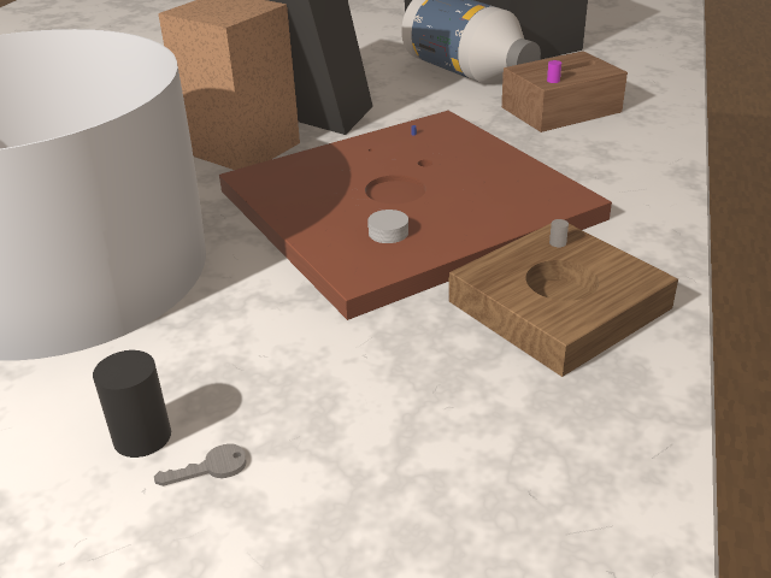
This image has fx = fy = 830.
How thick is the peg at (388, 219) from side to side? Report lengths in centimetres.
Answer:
2.6 cm
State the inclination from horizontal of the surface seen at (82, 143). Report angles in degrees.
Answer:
90°
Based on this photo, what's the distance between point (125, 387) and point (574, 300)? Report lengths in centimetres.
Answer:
23.8 cm
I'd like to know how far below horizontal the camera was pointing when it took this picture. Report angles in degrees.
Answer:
35°
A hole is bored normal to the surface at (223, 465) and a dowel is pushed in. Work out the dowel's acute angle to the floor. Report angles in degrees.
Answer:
90°
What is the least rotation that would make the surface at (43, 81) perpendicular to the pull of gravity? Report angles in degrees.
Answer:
90°
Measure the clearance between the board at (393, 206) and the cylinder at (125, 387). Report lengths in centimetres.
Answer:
12.0 cm
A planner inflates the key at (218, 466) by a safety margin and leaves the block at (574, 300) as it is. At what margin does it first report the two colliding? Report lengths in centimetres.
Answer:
15.8 cm
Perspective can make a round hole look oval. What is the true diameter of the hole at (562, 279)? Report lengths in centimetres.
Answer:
4.1 cm
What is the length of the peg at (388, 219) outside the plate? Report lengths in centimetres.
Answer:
1.0 cm
